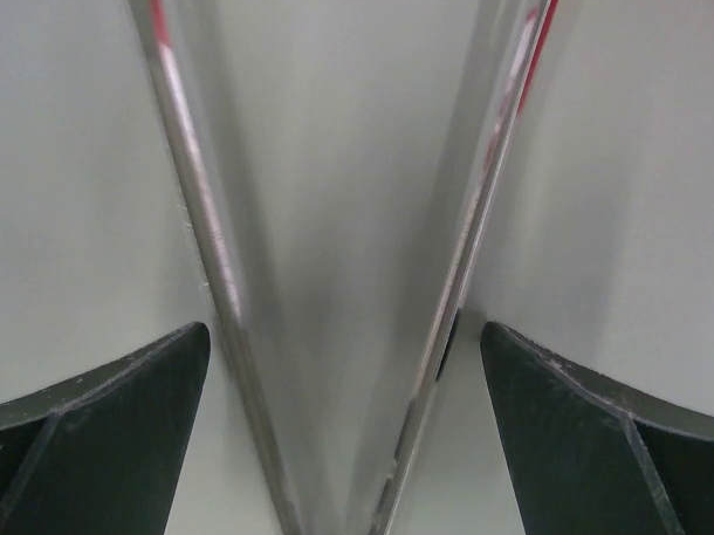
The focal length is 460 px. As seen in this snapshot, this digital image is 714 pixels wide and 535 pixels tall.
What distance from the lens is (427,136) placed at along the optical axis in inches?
5.85

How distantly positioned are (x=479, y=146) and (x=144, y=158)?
4.36 inches

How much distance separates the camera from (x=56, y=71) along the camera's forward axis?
152mm

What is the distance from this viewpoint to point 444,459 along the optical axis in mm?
156

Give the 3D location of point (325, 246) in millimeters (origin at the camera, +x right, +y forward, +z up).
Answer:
(-10, 152, 7)

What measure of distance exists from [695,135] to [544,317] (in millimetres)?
75

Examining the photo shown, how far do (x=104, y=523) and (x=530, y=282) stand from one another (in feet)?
0.430

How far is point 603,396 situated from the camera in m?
0.089

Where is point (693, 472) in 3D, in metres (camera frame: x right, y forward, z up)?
(0.044, 0.059, -0.027)

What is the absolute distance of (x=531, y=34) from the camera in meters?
0.145

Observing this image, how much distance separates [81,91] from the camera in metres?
0.152

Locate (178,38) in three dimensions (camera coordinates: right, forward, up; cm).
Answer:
(-5.9, 15.0, 7.5)

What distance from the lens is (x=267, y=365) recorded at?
0.511 feet

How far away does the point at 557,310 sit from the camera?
15.1cm

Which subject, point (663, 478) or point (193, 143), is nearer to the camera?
point (663, 478)

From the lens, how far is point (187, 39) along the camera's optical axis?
0.149 meters

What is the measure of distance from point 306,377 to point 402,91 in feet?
0.327

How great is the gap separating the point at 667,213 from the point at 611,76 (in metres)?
0.048

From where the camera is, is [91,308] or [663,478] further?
[91,308]

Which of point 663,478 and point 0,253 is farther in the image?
point 0,253

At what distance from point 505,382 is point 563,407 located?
0.036m
